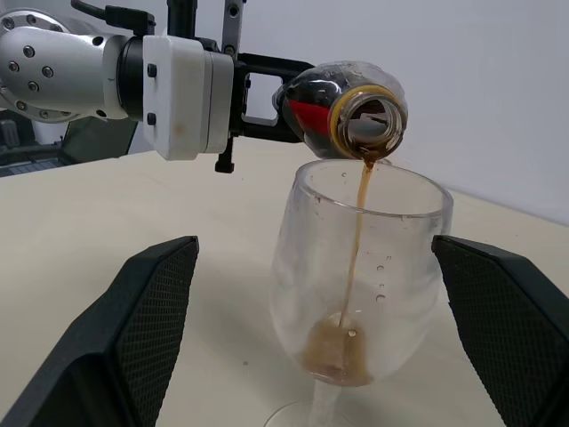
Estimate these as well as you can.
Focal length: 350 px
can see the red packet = 0
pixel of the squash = not in this picture
pixel of the tipped bottle = (342, 111)
